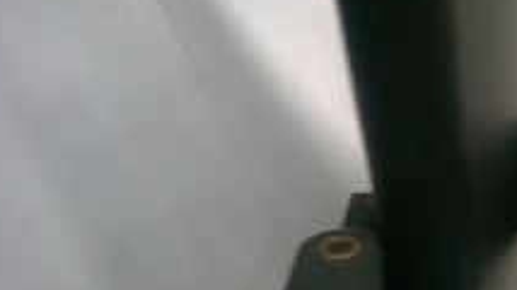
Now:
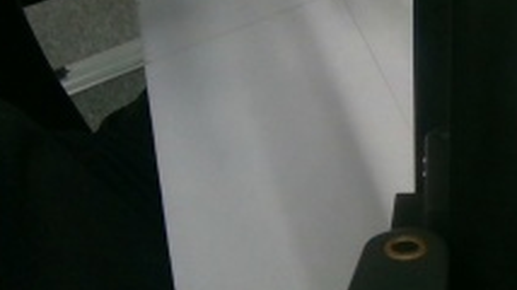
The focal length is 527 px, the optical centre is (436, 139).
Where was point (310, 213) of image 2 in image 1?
[75, 222]
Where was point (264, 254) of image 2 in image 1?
[0, 283]
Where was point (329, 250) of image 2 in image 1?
[105, 271]
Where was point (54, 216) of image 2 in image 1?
out of view
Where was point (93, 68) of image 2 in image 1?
out of view
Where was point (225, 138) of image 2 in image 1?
out of view
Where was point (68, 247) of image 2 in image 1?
out of view
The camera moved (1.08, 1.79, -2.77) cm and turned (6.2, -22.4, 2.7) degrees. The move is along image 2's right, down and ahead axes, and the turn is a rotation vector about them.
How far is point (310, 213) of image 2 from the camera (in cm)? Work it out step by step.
In image 1: (75, 222)
Lens distortion: small
Without the rotation = (75, 222) rotated by (-6.2, 22.4, -2.7) degrees = (324, 275)
Disparity in y = 275 − 213 = 62 px
Pixels from centre = 275 − 139 = 136 px
Depth = (focal length × move down − pixels from centre × move ahead) / disparity = (527 × 1.79 − 136 × (-2.77)) / 62 = (943.33 − (-376.72)) / 62 = 1320.05 / 62 = 21.3 cm
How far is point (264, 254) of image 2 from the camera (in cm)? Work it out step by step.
In image 1: (0, 283)
Lens distortion: too large to triangulate
Estimated depth ≈ 20.4 cm
